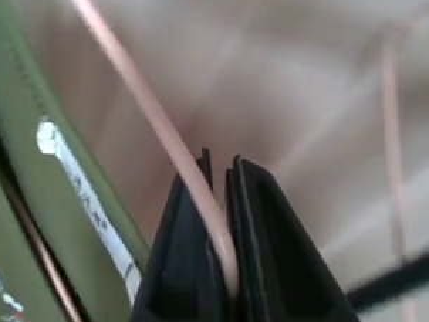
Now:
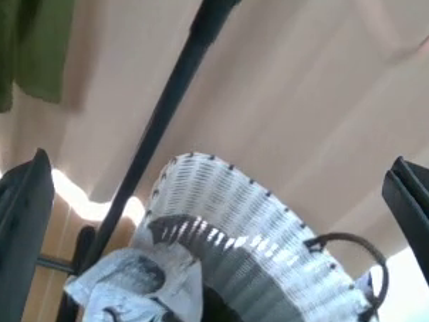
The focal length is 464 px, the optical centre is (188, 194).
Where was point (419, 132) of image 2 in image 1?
out of view
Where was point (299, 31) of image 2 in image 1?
[371, 224]
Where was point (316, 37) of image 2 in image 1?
[389, 229]
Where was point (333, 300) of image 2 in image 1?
out of view
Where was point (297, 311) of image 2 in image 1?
out of view
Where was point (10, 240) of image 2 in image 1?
on the gripper
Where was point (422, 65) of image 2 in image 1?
out of view
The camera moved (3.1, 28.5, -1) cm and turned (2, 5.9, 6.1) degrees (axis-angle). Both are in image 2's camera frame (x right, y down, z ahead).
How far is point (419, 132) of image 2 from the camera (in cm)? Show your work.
In image 1: out of view, so can't triangulate
Depth by eye ~ 86.2 cm
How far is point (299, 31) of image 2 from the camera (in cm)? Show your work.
In image 1: (371, 224)
Lens distortion: small
With the camera's turn undone = (371, 224) rotated by (-2, -5.9, -6.1) degrees = (321, 222)
Disparity in y = 222 - 31 = 191 px
Pixels from centre = 222 - 194 = 28 px
Depth = (focal length * move down - pixels from centre * move ahead) / disparity = (464 * 28.5 - 28 * (-1)) / 191 = (13224 - (-28)) / 191 = 13252 / 191 = 69.4 cm
